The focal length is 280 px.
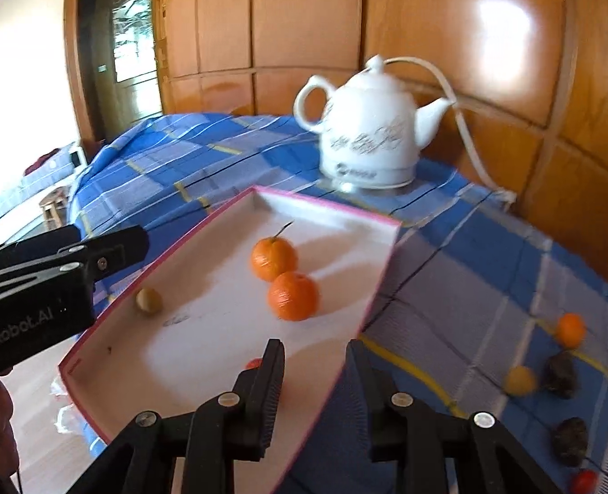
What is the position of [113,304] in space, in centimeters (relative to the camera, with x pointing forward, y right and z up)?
(19.3, -16.4, -4.5)

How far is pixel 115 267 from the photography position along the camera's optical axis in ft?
0.333

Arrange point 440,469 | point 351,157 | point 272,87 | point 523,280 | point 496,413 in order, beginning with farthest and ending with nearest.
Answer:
point 272,87 > point 351,157 > point 523,280 > point 496,413 > point 440,469

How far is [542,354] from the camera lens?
0.179 m

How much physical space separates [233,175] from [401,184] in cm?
25.7

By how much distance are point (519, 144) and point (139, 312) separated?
567mm

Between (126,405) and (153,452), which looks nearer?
(153,452)

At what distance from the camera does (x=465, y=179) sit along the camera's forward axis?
0.440 m

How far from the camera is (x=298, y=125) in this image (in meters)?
0.662

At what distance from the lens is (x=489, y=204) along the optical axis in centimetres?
38.1

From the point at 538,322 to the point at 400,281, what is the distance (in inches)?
6.72

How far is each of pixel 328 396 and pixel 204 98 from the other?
1.144 m

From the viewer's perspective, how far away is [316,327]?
0.694ft

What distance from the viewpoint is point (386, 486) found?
0.114 m

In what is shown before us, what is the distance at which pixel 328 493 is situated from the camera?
114 mm

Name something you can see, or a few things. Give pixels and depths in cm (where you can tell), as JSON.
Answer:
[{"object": "small yellowish fruit", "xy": [148, 301], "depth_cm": 20.9}, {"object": "white kettle", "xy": [366, 139], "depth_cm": 33.3}, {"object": "yellow fruit", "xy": [520, 380], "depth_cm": 14.8}, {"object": "pink-rimmed white tray", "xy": [212, 342], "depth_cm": 20.1}, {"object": "red fruit", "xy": [255, 363]}]

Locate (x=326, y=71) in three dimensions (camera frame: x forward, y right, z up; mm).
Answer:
(549, 48, 409)

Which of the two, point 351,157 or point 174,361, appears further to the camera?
point 351,157
